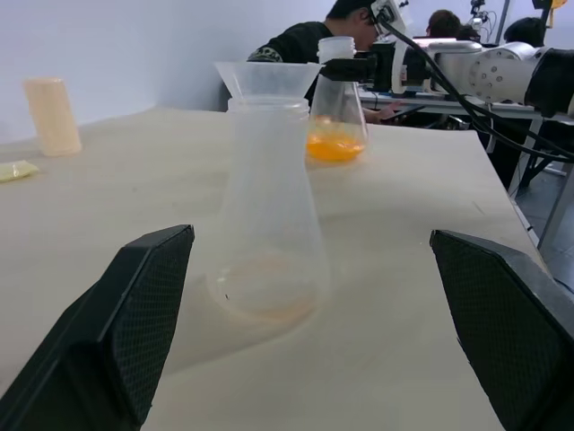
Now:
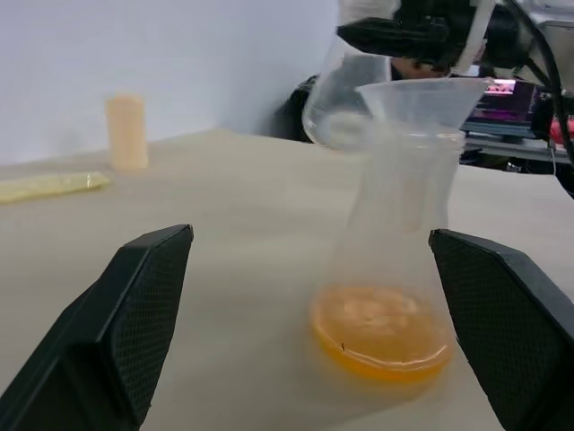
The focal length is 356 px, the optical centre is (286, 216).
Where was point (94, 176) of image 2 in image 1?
[20, 165]
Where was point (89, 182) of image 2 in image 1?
[15, 172]
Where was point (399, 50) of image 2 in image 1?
moved
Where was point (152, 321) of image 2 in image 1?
on the gripper
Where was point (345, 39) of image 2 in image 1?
moved
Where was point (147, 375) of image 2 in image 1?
on the gripper
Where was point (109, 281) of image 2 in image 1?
on the gripper
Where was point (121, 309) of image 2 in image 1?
on the gripper
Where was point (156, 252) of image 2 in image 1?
on the gripper
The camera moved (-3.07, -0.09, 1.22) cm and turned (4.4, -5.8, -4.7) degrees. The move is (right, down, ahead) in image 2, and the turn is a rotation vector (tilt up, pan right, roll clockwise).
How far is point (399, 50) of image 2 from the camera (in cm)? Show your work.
In image 1: it moved, so can't triangulate
Depth by eye ≈ 25.1 cm
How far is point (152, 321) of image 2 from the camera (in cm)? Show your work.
In image 1: it moves with the camera, so can't triangulate
Depth by eye ≈ 7.1 cm
